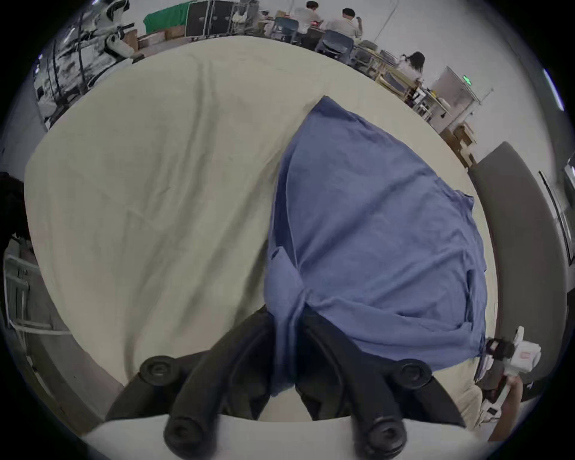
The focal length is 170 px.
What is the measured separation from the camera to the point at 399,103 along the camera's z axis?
0.642 metres
